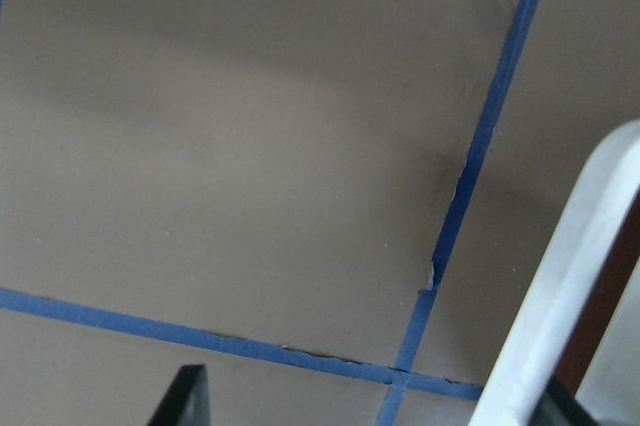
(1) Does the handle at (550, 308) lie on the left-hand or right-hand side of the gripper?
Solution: right
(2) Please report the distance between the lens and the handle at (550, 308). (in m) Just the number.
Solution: 0.119
